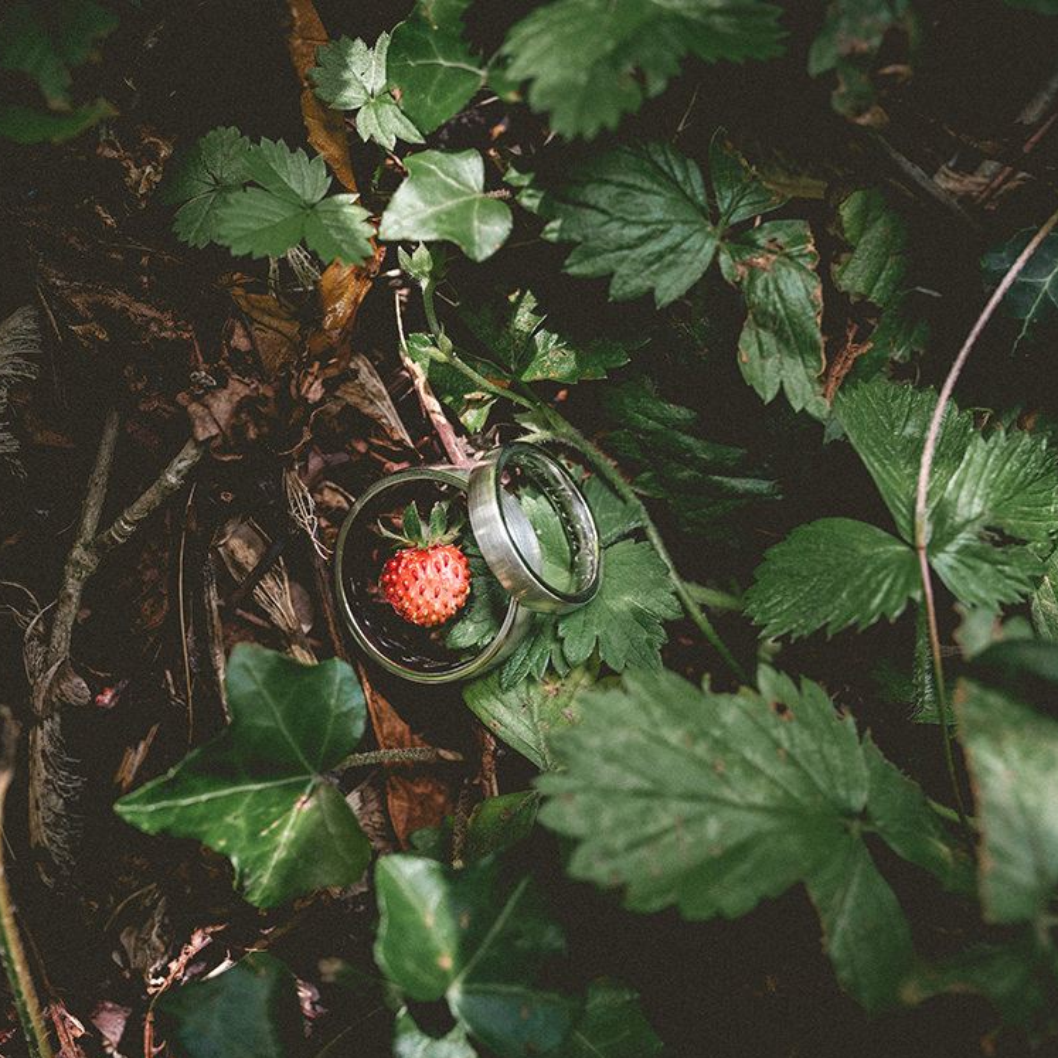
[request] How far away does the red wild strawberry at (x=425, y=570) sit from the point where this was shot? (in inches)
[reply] Around 3.8 inches
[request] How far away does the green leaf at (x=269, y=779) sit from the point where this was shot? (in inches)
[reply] Around 3.3 inches
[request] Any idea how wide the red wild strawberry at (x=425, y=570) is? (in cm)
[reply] Around 0.9 centimeters
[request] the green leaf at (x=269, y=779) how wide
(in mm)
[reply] Around 21 millimeters
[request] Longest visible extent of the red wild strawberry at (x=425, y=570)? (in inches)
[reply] Around 0.5 inches
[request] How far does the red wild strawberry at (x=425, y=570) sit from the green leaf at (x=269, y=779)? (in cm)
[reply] Around 2.7 centimeters
